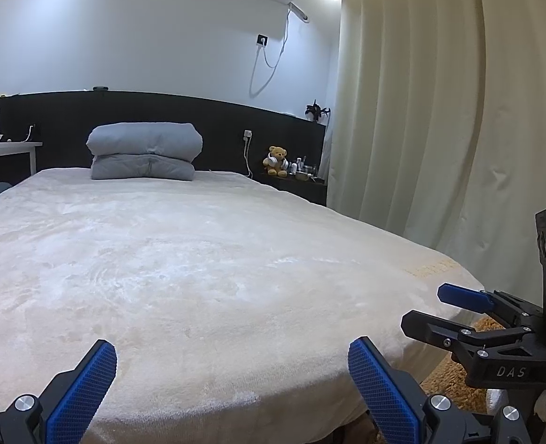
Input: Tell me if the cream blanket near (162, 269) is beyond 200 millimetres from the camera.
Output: Yes.
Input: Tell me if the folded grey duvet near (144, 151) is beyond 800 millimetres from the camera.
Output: Yes.
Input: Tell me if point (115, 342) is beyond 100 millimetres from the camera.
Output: Yes.
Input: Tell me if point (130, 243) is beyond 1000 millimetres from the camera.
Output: No.
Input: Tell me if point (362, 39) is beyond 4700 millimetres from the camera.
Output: No.
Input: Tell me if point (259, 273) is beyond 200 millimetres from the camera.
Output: Yes.
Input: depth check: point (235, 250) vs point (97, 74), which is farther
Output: I'd go with point (97, 74).
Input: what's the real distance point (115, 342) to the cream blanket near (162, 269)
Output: Looks like 185 millimetres.
